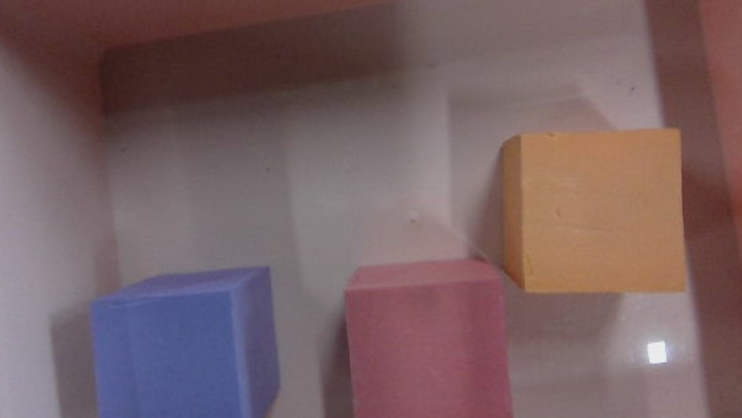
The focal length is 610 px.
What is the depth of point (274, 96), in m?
0.312
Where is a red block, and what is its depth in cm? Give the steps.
Location: (428, 348)
Edges: (350, 357), (506, 346)
Span in the image = √((506 - 350)² + (357 - 346)²) = 156 px
Physical span ≈ 6.1 cm
Distance = focal length × physical span / span in the image = 610 × 6.1 / 156 = 23.9 cm
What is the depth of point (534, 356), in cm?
29.6
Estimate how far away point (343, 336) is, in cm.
30.4
